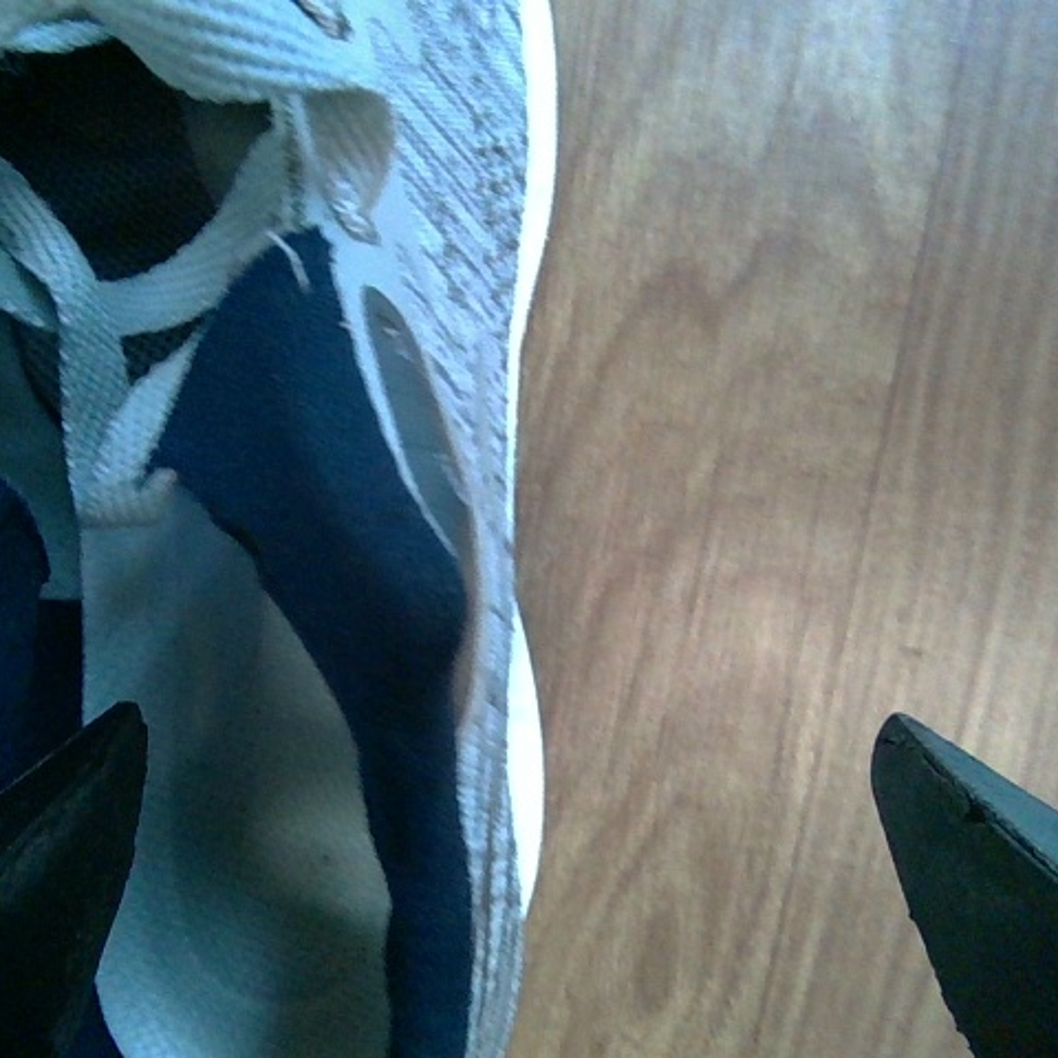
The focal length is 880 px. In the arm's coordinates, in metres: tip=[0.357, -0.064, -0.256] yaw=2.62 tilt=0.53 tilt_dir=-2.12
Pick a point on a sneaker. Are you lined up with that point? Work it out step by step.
Sneaker: pixel (73, 351)
Spot straight below the gripper: (507, 736)
Offset right in the picture ≈ -0.049 m
Offset up in the picture ≈ 0.042 m
Picture right, in the arm's axes = (cos(yaw), sin(yaw)) = (cos(2.62), sin(2.62)) = (-0.867, 0.498)
Picture up, in the arm's axes = (-sin(yaw), cos(yaw)) = (-0.498, -0.867)
Move = offset right × picture right + offset up × picture up = -0.049 × (-0.867, 0.498) + 0.042 × (-0.498, -0.867) = (0.022, -0.061) m
Target = tip + move = (0.357, -0.064) + (0.022, -0.061) = (0.379, -0.125) m
Distance to move = √(0.022² + (-0.061)²) = 0.065 m
Lined up (within 0.02 m)? 0.065 ≥ 0.02, so no
